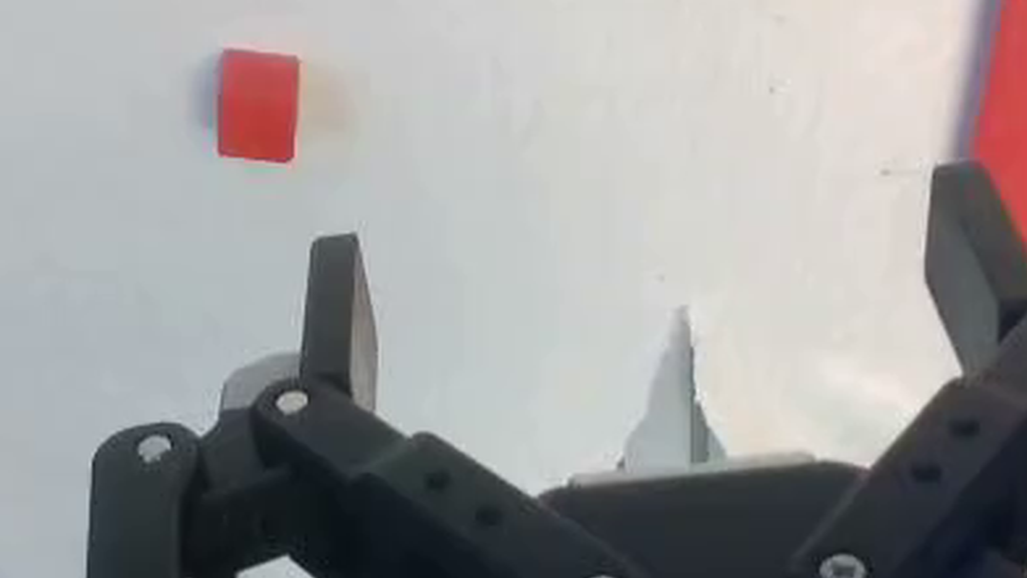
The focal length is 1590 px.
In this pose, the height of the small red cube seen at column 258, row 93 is 3.1 centimeters.
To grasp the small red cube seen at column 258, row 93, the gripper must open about 2.9 centimeters.
